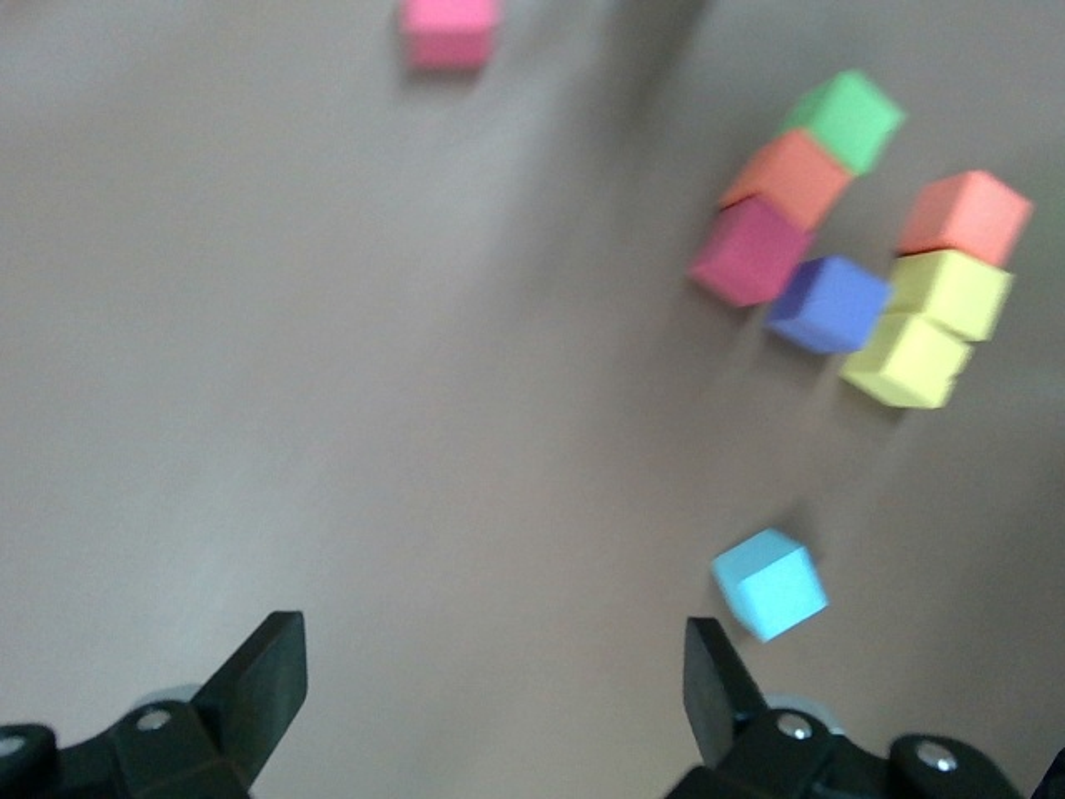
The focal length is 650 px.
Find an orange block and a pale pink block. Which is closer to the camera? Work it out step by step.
Orange block: pixel (792, 173), depth ≈ 50.6 cm
Pale pink block: pixel (450, 34), depth ≈ 45.7 cm
Compare the depths: 45.7 < 50.6
Answer: pale pink block
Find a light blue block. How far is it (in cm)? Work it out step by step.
Location: (767, 575)
Endpoints: (747, 541), (793, 624)
Apparent span = sqrt((793 - 747)^2 + (624 - 541)^2) = 95 px
Actual span ≈ 7.7 cm
Depth = focal length * actual span / apparent span = 650 * 7.7 / 95 = 52.7 cm
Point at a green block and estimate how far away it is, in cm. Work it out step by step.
Location: (849, 115)
Endpoints: (808, 93), (887, 143)
Apparent span = sqrt((887 - 808)^2 + (143 - 93)^2) = 93 px
Actual span ≈ 7.6 cm
Depth = focal length * actual span / apparent span = 650 * 7.6 / 93 = 53.1 cm
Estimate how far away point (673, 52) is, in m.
0.54
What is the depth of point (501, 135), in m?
0.53
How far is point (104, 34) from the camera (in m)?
0.47
